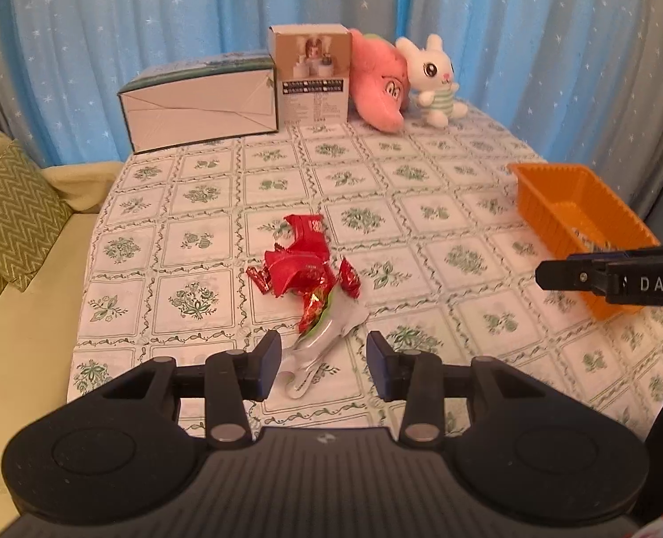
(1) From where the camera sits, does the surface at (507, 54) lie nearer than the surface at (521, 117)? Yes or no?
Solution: yes
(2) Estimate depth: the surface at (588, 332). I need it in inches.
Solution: 11.8 in
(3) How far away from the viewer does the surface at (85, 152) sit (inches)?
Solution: 35.3 in
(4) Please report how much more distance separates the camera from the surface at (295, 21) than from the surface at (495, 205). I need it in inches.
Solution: 8.6 in
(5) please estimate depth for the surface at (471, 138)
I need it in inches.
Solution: 23.1 in
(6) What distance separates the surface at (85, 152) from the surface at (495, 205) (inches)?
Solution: 49.4 in
